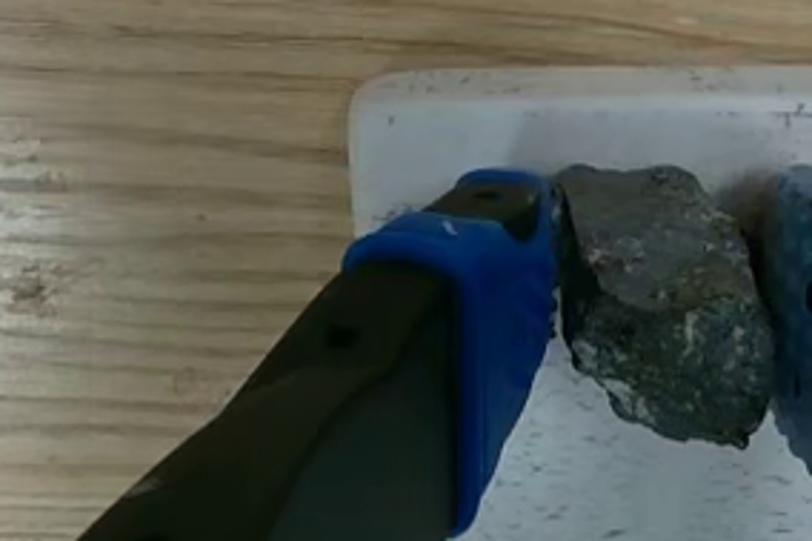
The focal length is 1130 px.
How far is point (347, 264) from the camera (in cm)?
11.3
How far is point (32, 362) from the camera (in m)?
0.139
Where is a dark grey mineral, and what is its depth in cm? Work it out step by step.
Location: (667, 327)
Edges: (664, 168), (670, 437)
Size in the image = √((670 - 664)² + (437 - 168)²) = 269 px
Actual size ≈ 3.1 cm
Depth = focal length · actual size / size in the image = 1130 · 3.1 / 269 = 13.0 cm
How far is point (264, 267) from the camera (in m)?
0.134
